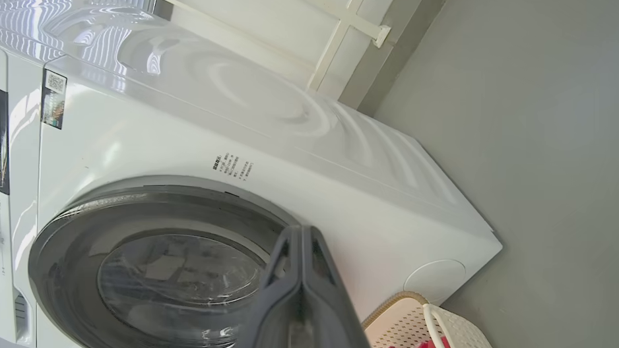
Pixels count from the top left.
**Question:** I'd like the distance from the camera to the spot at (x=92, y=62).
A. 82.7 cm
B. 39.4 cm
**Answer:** B

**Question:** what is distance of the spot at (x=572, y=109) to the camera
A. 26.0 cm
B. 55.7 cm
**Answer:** B

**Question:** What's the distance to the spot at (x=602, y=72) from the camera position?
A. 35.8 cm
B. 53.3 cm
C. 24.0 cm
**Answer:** B

